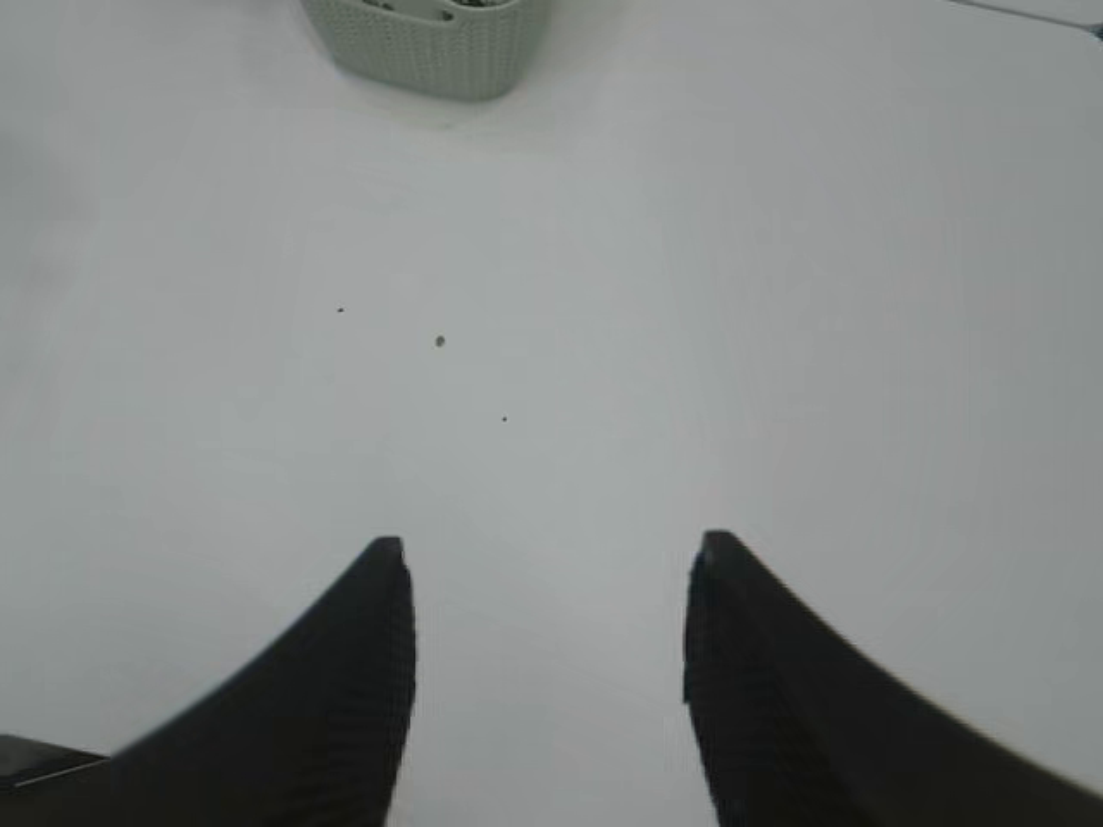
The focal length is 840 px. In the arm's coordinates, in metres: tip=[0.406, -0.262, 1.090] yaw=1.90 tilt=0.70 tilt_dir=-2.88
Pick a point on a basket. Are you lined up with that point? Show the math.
Basket: at (466, 50)
Spot straight below the gripper: (497, 602)
Offset right in the picture ≈ -0.022 m
Offset up in the picture ≈ 0.300 m
Picture right, in the arm's axes = (cos(yaw), sin(yaw)) = (cos(1.90), sin(1.90)) = (-0.323, 0.946)
Picture up, in the arm's axes = (-sin(yaw), cos(yaw)) = (-0.946, -0.323)
Move = offset right × picture right + offset up × picture up = -0.022 × (-0.323, 0.946) + 0.300 × (-0.946, -0.323) = (-0.277, -0.118) m
Goal = tip + move = (0.406, -0.262) + (-0.277, -0.118) = (0.129, -0.380) m
Distance to move = √((-0.277)² + (-0.118)²) = 0.301 m
Lined up (within 0.02 m)? 0.301 ≥ 0.02, so no
